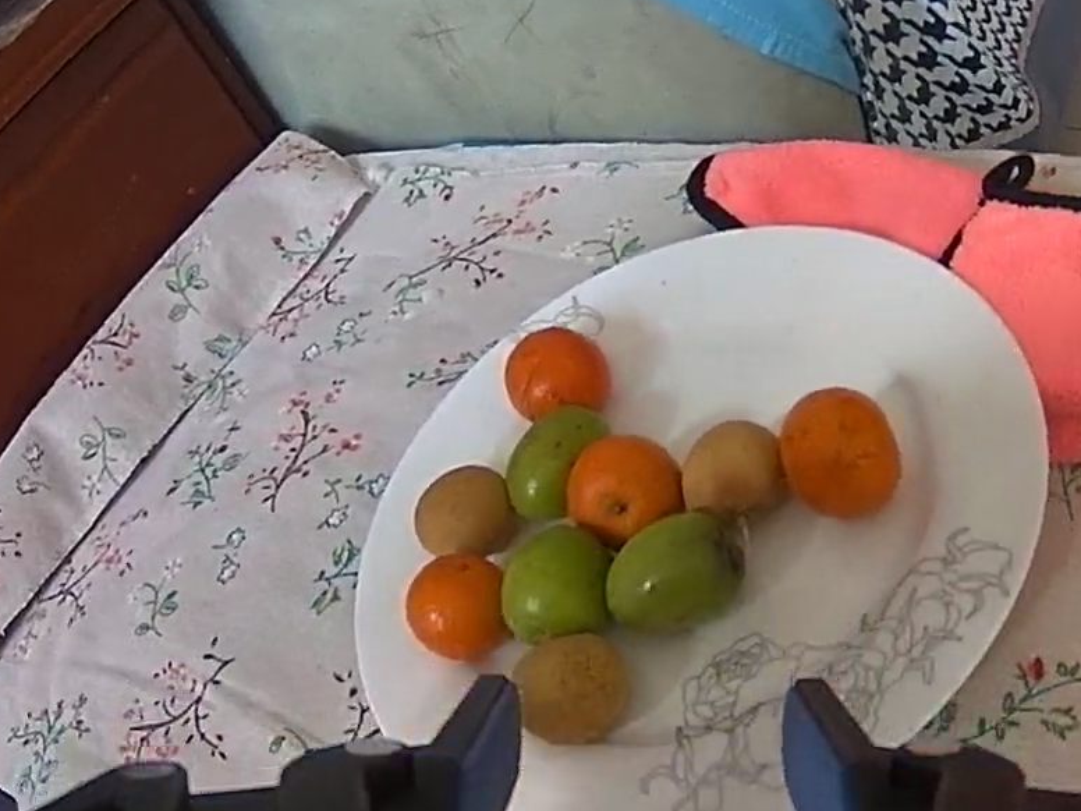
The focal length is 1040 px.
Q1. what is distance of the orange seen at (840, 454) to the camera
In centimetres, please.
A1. 24.9 cm

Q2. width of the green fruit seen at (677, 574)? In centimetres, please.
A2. 3.4 cm

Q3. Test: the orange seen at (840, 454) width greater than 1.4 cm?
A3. yes

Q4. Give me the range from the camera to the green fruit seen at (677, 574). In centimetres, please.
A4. 25.4 cm

